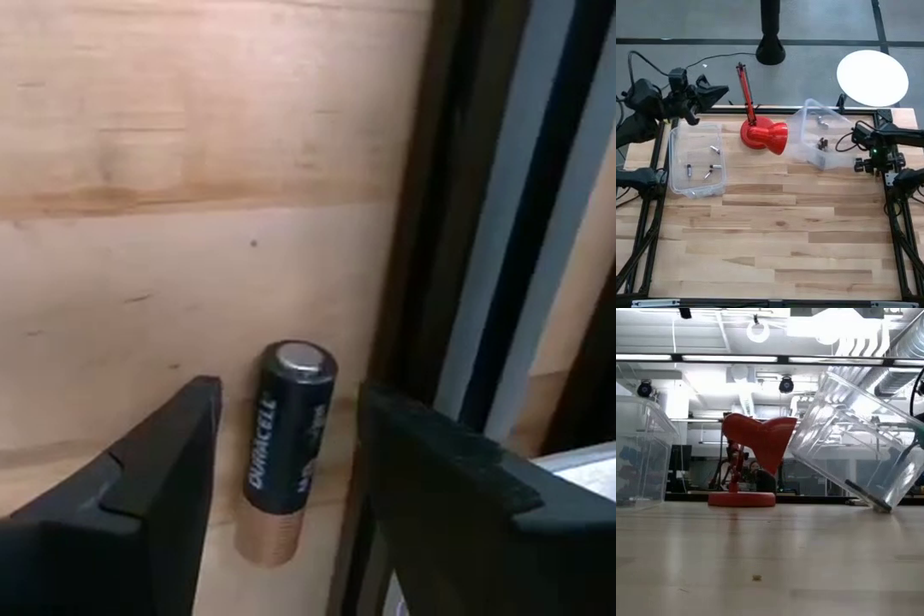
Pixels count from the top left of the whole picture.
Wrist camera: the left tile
1. Tell me which of the spot at 516,406 and the spot at 83,322 is more distant from the lens.
spot at 516,406
2. What depth would a depth sensor at the camera report for the desk at 26,257, in cm? Just the number.
7.8
3. Less than 3.9 centimetres from the camera: is that where the wooden table at 26,206 is? Answer yes or no.
No
